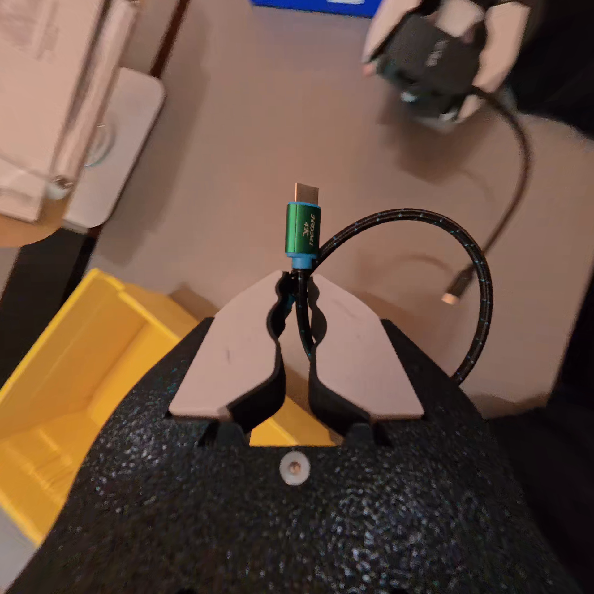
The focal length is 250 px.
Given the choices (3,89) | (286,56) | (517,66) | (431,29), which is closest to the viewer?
(431,29)

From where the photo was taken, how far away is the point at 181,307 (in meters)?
0.321

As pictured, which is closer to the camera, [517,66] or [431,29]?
[431,29]

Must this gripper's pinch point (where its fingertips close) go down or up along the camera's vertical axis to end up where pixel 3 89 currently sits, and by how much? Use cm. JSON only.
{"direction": "up", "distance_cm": 15.9}

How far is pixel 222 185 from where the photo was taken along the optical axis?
0.329 m

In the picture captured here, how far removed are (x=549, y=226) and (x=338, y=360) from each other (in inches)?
13.54

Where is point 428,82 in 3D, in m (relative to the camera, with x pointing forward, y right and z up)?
(0.163, 0.086, 0.140)

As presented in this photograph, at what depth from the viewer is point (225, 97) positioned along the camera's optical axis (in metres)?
0.337

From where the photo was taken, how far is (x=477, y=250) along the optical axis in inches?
5.68

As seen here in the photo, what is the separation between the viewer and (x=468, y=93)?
0.590ft

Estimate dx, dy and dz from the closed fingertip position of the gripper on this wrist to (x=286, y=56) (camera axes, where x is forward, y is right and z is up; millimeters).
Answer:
(186, -13, 307)

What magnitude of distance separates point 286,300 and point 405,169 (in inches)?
10.59

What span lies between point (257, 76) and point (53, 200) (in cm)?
28.7

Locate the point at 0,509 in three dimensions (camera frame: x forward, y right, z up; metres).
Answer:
(0.333, -0.396, -0.284)

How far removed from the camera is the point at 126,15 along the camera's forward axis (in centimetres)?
24.0

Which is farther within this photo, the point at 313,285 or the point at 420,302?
the point at 420,302

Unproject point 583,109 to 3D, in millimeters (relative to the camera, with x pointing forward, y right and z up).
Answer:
(254, 292, 192)

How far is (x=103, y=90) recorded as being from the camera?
0.240 meters

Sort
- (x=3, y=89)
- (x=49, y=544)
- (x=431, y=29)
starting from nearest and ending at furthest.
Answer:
1. (x=49, y=544)
2. (x=431, y=29)
3. (x=3, y=89)

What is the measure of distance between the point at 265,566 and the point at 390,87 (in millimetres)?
423

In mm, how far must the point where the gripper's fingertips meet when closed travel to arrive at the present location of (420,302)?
203

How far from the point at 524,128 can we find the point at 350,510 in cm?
41.5

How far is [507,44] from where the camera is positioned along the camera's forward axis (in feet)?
0.599

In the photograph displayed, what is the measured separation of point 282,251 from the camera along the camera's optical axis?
31.2 centimetres

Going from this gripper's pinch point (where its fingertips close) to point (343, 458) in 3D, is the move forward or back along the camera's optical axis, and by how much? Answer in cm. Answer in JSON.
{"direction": "back", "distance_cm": 9.3}

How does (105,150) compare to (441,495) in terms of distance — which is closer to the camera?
(441,495)

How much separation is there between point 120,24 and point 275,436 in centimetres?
44.8
